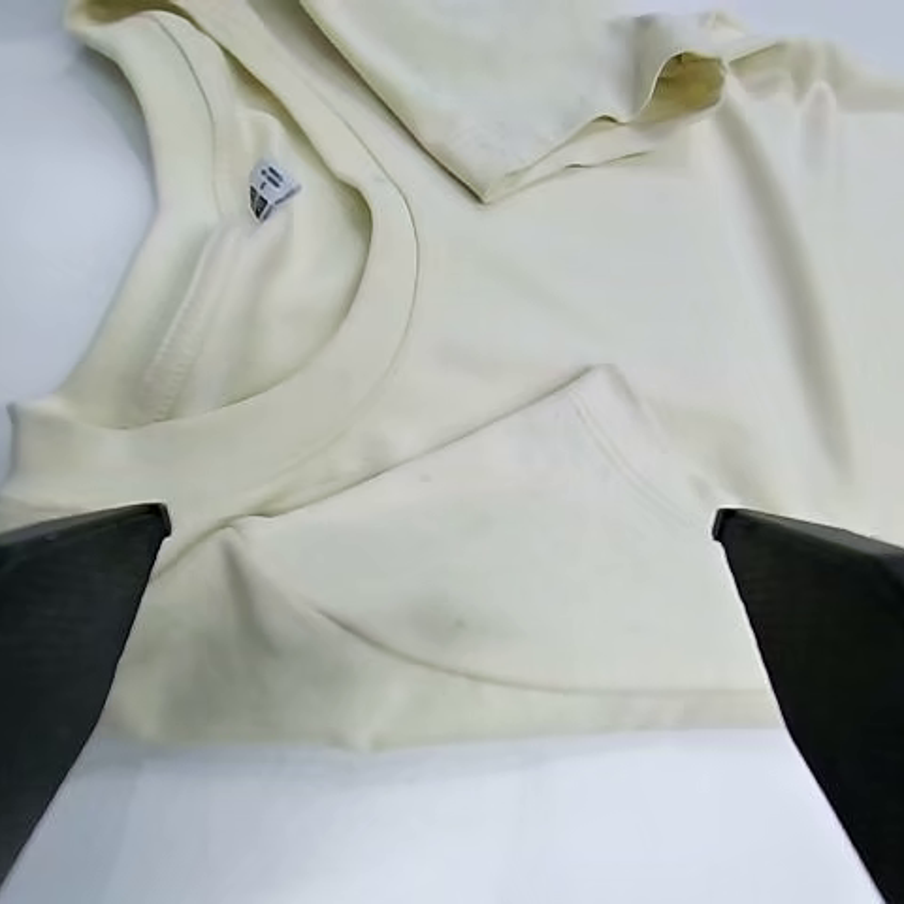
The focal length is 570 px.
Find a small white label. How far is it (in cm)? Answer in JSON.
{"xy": [274, 187], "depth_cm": 19.5}
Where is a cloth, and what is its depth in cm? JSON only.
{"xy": [763, 249], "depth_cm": 26.0}
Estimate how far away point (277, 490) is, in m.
0.166
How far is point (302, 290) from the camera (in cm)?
18.8
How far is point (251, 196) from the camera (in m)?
0.195
